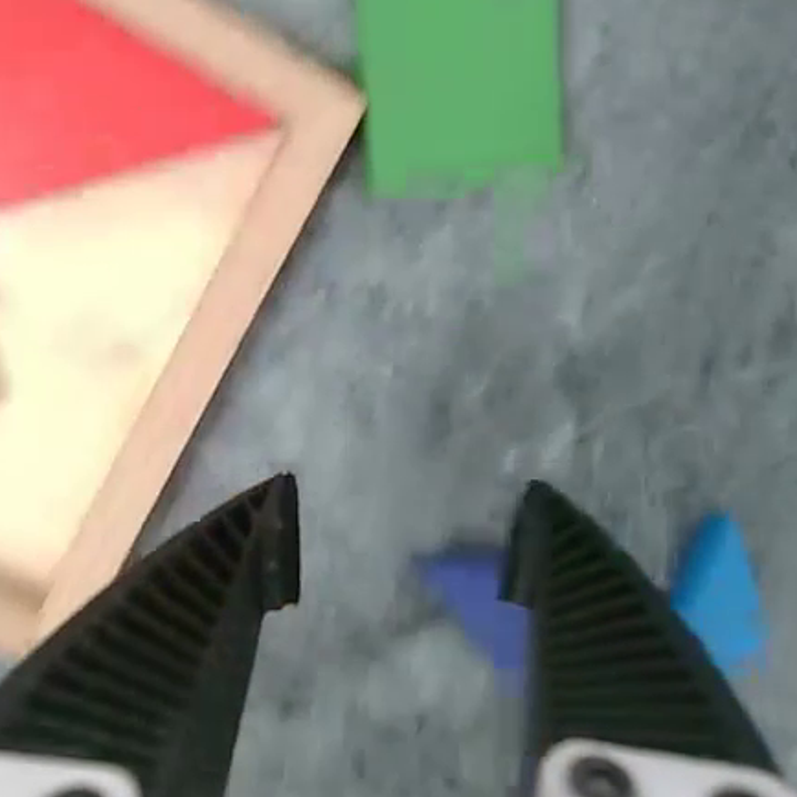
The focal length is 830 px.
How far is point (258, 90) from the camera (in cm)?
14.5
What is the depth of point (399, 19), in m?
0.148
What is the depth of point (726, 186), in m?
0.171
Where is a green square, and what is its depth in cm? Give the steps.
Location: (463, 79)
Opposite edges: (358, 78), (562, 74)
Span in pixels = √((562 − 358)² + (78 − 74)²) = 204 px
True span ≈ 3.8 cm
Distance from the camera = focal length × true span / span in pixels = 830 × 3.8 / 204 = 15.5 cm
